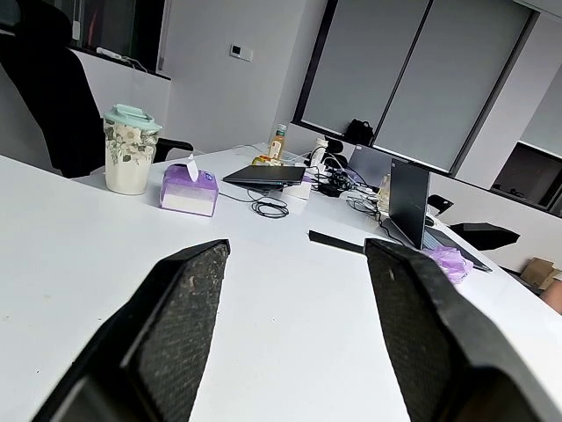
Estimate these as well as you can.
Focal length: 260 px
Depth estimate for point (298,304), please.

I'd say 37.4 centimeters.

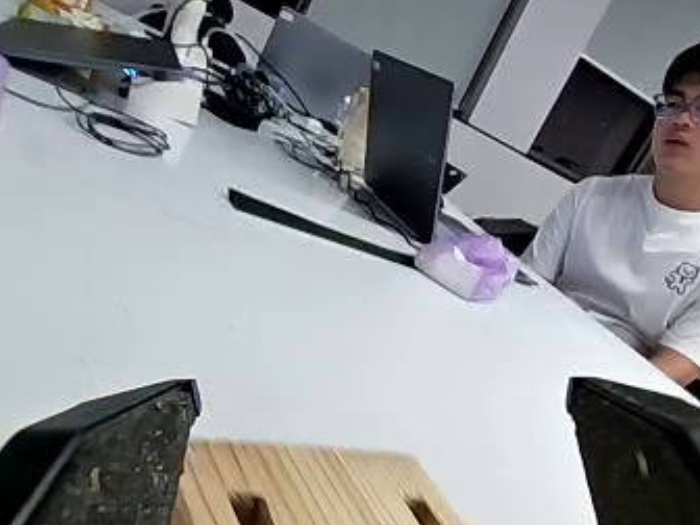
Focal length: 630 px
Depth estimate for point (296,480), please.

I'd say 25.3 centimeters.

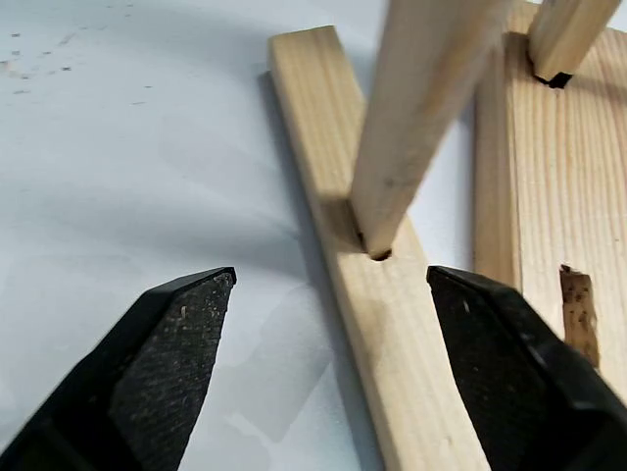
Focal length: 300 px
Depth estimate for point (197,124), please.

I'd say 14.3 centimeters.

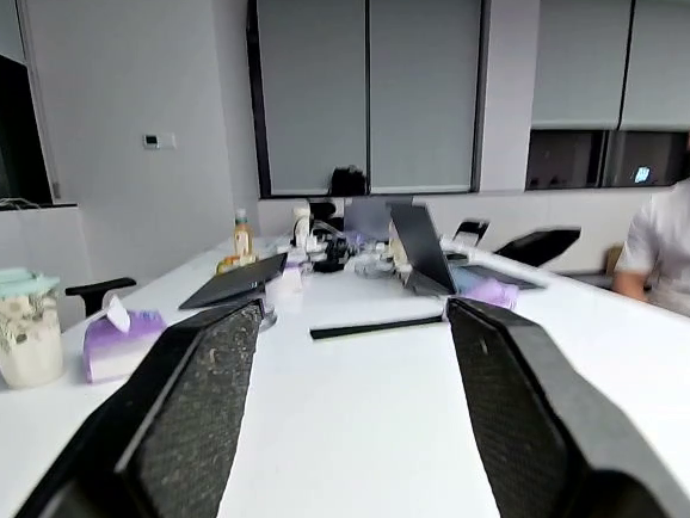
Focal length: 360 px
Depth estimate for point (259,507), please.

I'd say 27.8 centimeters.

